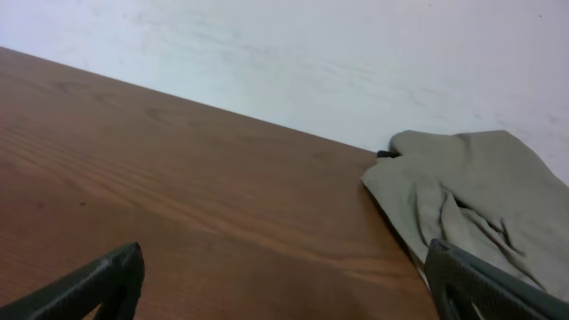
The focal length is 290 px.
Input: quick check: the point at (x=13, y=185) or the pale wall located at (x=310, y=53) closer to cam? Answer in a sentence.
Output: Of the point at (x=13, y=185) and the pale wall located at (x=310, y=53), nearest the camera position is the point at (x=13, y=185).
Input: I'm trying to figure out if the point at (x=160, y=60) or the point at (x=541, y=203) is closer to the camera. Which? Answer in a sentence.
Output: Checking the point at (x=160, y=60) against the point at (x=541, y=203), the one with less depth is the point at (x=541, y=203).
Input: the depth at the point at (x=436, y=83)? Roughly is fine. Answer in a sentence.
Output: From the look of it, the point at (x=436, y=83) is 531 mm from the camera.
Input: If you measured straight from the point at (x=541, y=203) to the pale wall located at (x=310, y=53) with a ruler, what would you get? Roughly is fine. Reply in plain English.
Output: Straight-line distance, the point at (x=541, y=203) to the pale wall located at (x=310, y=53): 450 mm.
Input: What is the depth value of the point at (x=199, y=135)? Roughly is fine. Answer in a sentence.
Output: Looking through the camera, the point at (x=199, y=135) is about 513 mm away.
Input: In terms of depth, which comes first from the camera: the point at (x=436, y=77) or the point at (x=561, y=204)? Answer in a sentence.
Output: Comparing how far the point at (x=436, y=77) and the point at (x=561, y=204) are from the camera, the nearer is the point at (x=561, y=204).
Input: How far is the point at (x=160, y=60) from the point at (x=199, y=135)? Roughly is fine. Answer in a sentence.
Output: The distance of the point at (x=160, y=60) from the point at (x=199, y=135) is about 227 mm.
